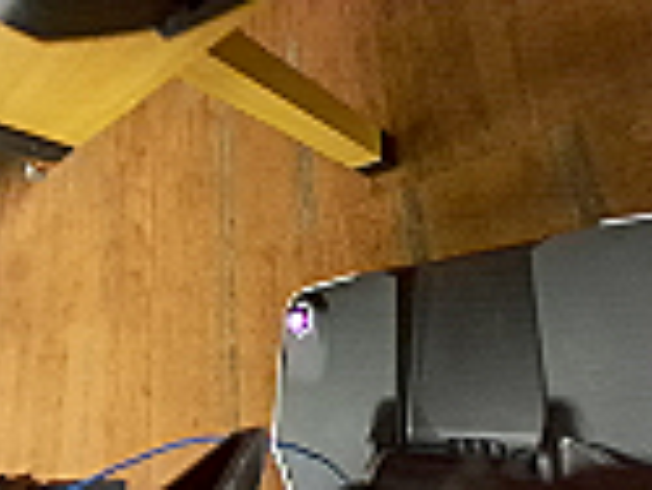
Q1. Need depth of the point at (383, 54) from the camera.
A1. Depth: 110.2 cm.

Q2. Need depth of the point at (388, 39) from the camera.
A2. Depth: 110.1 cm.

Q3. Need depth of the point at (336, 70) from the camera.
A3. Depth: 120.0 cm.

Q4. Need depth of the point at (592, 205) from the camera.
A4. Depth: 74.3 cm.

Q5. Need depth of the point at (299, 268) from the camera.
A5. Depth: 114.4 cm.

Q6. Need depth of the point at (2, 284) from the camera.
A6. Depth: 264.0 cm.

